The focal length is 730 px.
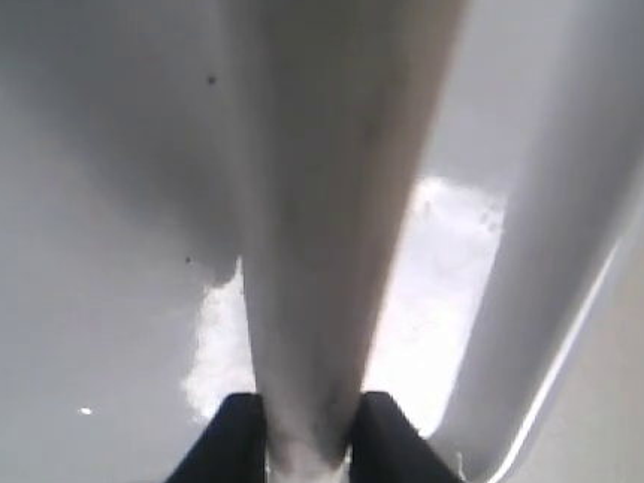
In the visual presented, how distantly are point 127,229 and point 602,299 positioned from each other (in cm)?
9.7

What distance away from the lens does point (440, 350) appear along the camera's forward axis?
15.2 centimetres

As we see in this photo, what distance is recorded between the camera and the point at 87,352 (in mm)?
130

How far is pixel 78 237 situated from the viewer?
0.11m

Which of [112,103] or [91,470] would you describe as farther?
[91,470]

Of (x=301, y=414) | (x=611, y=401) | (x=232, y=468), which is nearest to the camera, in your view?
(x=232, y=468)

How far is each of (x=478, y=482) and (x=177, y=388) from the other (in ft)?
0.26

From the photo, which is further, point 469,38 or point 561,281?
point 561,281

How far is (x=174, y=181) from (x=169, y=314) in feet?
0.10

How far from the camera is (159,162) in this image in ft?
0.35

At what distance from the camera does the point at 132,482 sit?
16.1 centimetres

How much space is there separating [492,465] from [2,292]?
11.6 cm

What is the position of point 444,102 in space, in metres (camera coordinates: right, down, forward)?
(0.018, -0.020, 0.109)

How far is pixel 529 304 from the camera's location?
14.3 centimetres

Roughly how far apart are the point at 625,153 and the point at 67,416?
111 mm

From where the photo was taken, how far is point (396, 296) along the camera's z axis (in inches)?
5.42

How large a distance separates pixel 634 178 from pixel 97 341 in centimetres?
9.7

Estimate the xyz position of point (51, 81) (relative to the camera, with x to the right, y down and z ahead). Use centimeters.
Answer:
(-3.5, -2.1, 9.5)

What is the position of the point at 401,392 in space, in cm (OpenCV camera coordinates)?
(1.7, 3.2, 15.9)

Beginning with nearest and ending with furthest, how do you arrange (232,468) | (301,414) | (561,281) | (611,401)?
(232,468), (301,414), (561,281), (611,401)

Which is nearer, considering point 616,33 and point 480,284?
point 616,33

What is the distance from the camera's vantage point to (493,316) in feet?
0.48

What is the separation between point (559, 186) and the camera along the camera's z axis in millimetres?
125
